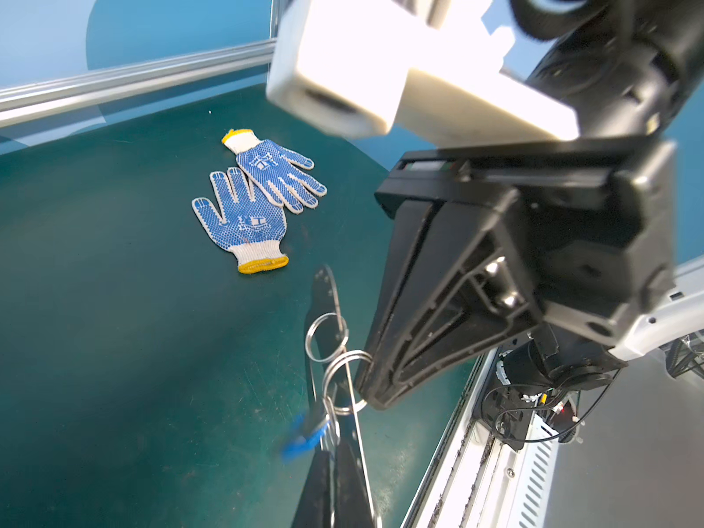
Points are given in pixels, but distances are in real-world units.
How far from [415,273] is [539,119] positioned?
2.22 inches

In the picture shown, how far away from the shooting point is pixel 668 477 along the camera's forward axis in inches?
17.59

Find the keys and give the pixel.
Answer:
[304, 434]

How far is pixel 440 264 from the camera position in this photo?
4.33 inches

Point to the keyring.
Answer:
[341,358]

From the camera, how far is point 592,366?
0.33 meters

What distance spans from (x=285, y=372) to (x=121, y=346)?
19.0 centimetres

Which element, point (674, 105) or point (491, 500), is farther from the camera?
point (491, 500)

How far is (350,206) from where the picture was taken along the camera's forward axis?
1.912 ft

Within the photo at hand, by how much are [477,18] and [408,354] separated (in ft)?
0.34

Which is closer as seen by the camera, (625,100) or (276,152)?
(625,100)

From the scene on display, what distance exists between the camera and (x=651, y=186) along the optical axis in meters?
0.08

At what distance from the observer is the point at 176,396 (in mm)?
300

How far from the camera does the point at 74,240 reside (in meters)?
0.36

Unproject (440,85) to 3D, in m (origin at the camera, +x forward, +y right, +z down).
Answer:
(0.085, 0.023, -0.043)

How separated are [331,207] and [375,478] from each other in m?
0.41

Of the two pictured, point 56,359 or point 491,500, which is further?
point 491,500

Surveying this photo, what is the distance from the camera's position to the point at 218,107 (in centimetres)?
63.6

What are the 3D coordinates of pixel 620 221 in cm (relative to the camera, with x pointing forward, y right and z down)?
(9.3, 7.6, -1.1)
